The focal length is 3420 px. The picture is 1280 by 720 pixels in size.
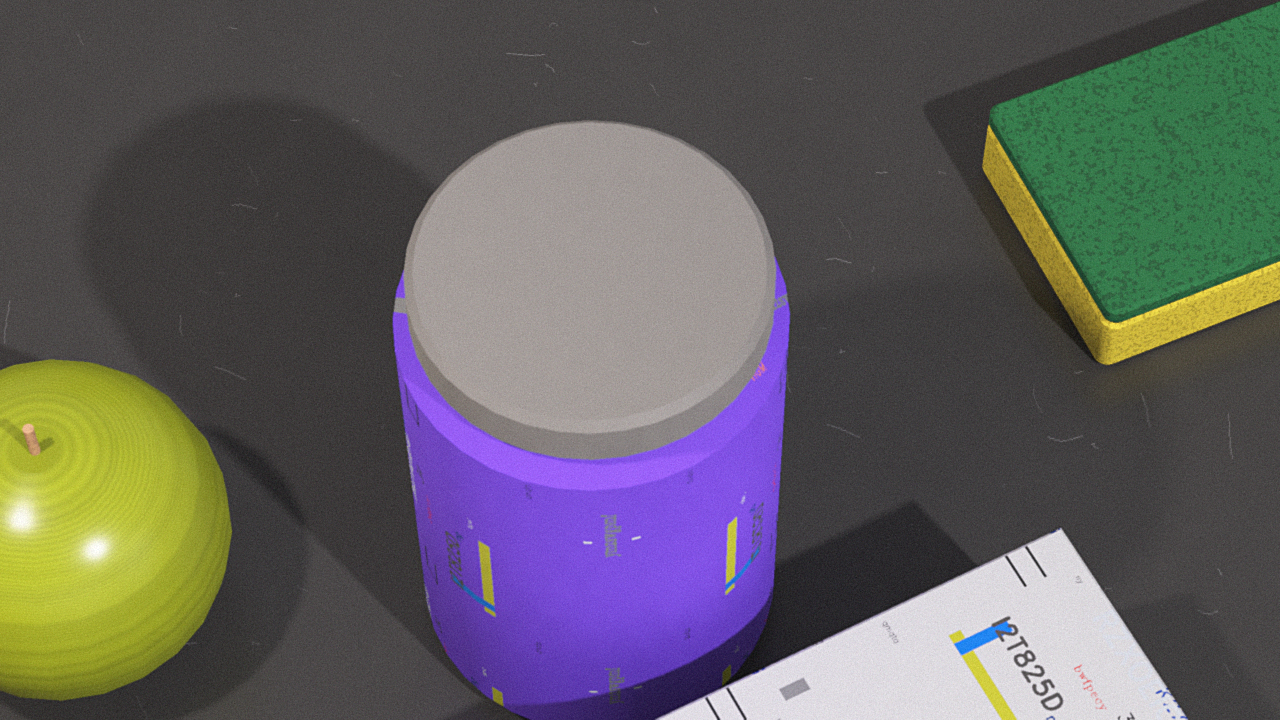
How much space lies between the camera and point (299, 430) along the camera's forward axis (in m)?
0.876

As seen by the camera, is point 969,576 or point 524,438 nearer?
point 524,438

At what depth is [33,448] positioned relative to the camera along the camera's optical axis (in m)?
0.783

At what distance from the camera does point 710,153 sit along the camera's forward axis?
920 mm

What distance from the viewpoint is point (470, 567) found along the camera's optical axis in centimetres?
77.5

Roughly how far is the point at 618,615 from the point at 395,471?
11.6 cm

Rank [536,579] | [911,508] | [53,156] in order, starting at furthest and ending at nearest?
1. [53,156]
2. [911,508]
3. [536,579]

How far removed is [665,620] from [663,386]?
0.087 m

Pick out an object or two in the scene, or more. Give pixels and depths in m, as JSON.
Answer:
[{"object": "jar", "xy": [594, 419], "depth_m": 0.709}]

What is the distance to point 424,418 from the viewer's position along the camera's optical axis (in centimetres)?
73.5

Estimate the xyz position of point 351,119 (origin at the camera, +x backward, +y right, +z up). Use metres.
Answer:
(-0.927, -0.078, 0.065)

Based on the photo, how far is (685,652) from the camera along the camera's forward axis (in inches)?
31.51

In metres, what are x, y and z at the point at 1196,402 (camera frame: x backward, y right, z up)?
(-0.879, 0.143, -0.011)

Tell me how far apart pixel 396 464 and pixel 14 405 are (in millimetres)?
114

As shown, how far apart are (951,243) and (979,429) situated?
0.057 meters

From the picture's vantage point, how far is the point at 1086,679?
2.557 feet

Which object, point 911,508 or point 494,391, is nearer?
point 494,391

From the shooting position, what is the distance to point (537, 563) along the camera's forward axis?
0.755 meters
